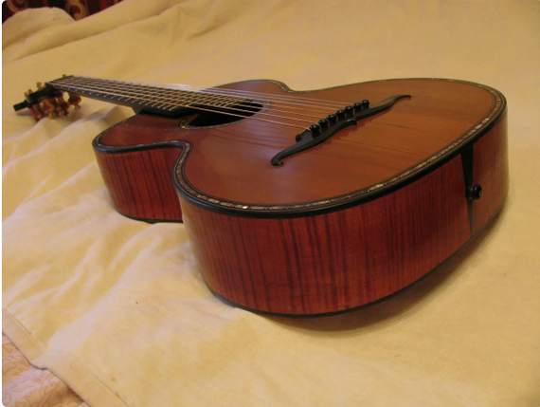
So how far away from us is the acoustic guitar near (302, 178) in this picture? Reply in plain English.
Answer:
85cm or so.
